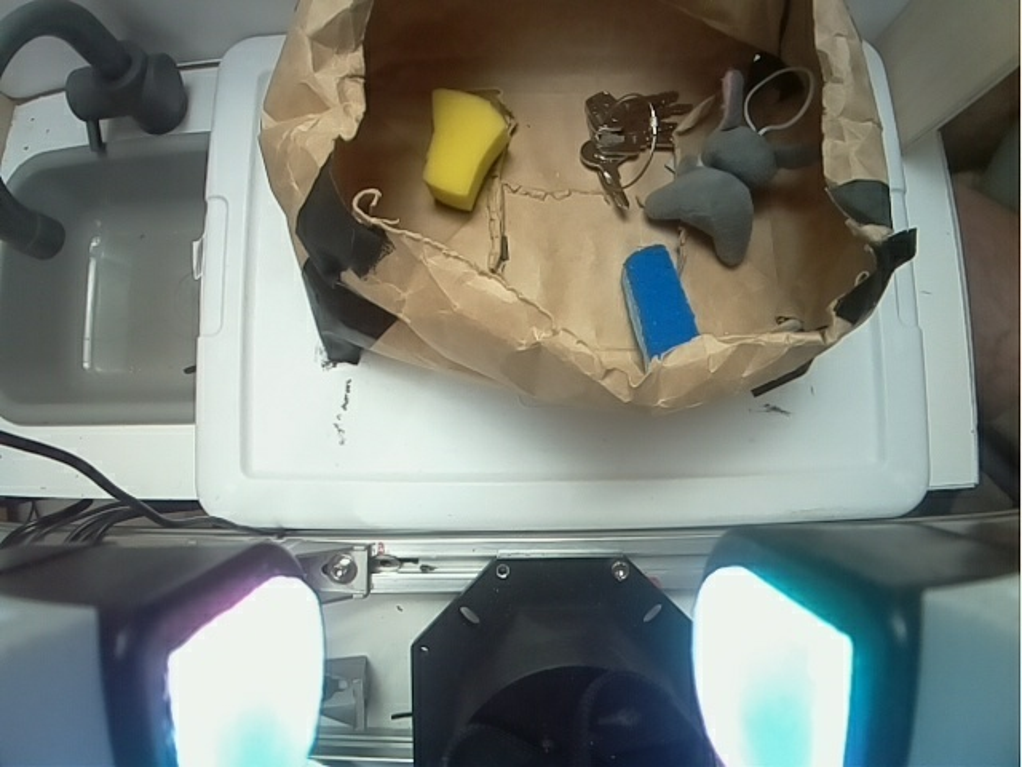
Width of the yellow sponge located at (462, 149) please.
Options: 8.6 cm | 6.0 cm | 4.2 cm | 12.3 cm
4.2 cm
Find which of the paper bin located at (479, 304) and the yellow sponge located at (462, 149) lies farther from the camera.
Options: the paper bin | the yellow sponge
the yellow sponge
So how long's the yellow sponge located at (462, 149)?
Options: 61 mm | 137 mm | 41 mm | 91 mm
61 mm
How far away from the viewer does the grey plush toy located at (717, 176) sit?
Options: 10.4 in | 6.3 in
10.4 in
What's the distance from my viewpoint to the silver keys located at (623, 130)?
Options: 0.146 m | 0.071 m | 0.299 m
0.299 m
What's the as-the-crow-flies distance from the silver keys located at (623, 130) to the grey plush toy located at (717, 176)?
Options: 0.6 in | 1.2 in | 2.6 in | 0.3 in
2.6 in
